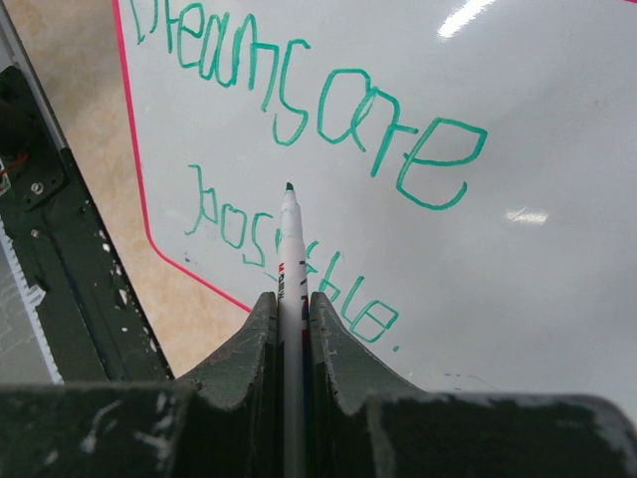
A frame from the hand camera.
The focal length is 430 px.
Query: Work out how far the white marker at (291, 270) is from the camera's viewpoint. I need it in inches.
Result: 5.7
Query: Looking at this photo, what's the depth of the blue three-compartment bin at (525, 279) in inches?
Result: blue three-compartment bin not found
